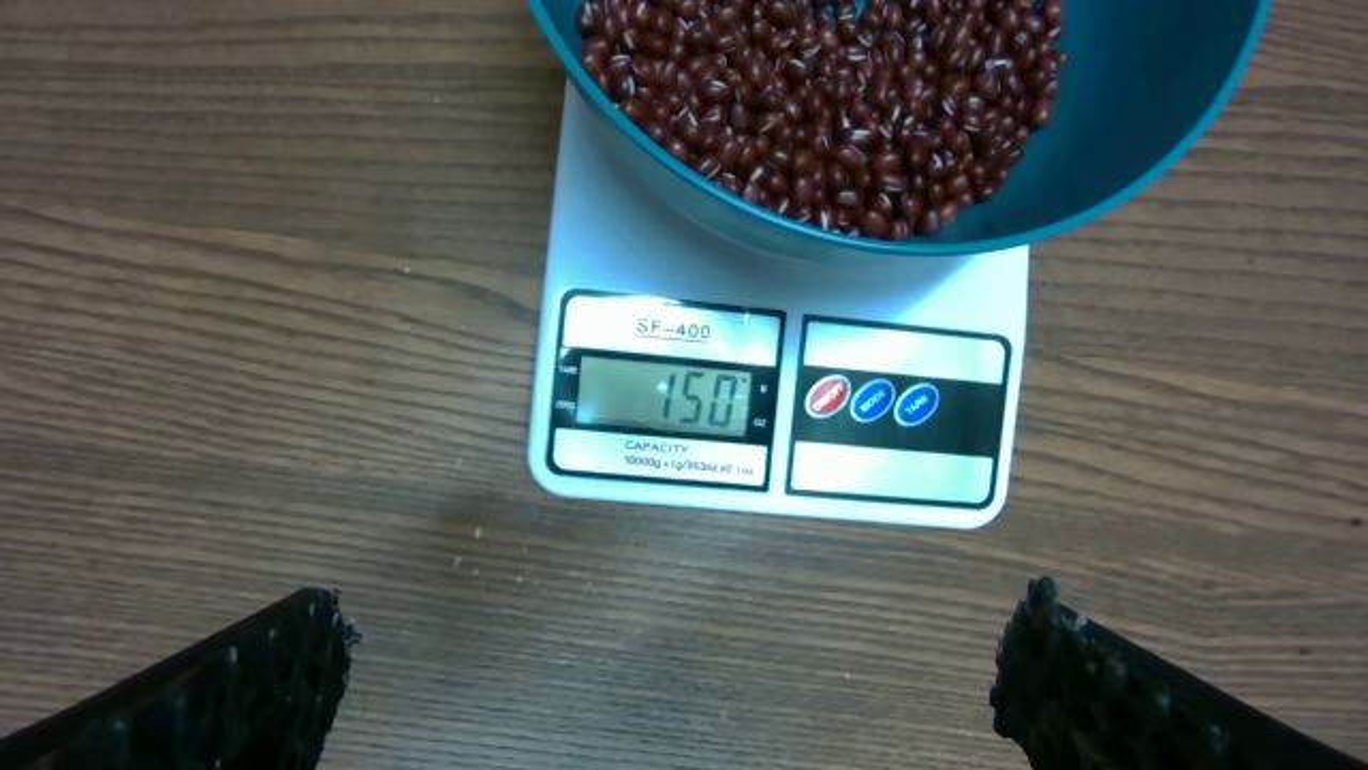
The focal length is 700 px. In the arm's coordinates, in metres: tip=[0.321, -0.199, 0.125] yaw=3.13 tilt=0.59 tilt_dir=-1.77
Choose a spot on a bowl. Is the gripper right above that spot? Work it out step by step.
Bowl: pixel (1112, 174)
Going straight down, the gripper lands at: (633, 539)
Offset right in the picture ≈ 0.098 m
Offset up in the picture ≈ 0.087 m
Picture right, in the arm's axes = (cos(yaw), sin(yaw)) = (cos(3.13), sin(3.13)) = (-1.000, 0.012)
Picture up, in the arm's axes = (-sin(yaw), cos(yaw)) = (-0.012, -1.000)
Move = offset right × picture right + offset up × picture up = 0.098 × (-1.000, 0.012) + 0.087 × (-0.012, -1.000) = (-0.099, -0.086) m
Goal = tip + move = (0.321, -0.199) + (-0.099, -0.086) = (0.222, -0.285) m
Length of the move = √((-0.099)² + (-0.086)²) = 0.131 m
Lined up (within 0.02 m)? 0.131 ≥ 0.02, so no
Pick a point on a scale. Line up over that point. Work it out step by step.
Scale: pixel (772, 418)
Going straight down, the gripper lands at: (633, 539)
Offset right in the picture ≈ 0.042 m
Offset up in the picture ≈ 0.038 m
Picture right, in the arm's axes = (cos(yaw), sin(yaw)) = (cos(3.13), sin(3.13)) = (-1.000, 0.012)
Picture up, in the arm's axes = (-sin(yaw), cos(yaw)) = (-0.012, -1.000)
Move = offset right × picture right + offset up × picture up = 0.042 × (-1.000, 0.012) + 0.038 × (-0.012, -1.000) = (-0.042, -0.037) m
Goal = tip + move = (0.321, -0.199) + (-0.042, -0.037) = (0.279, -0.236) m
Length of the move = √((-0.042)² + (-0.037)²) = 0.056 m
Lined up before the move (within 0.02 m)? 0.056 ≥ 0.02, so no
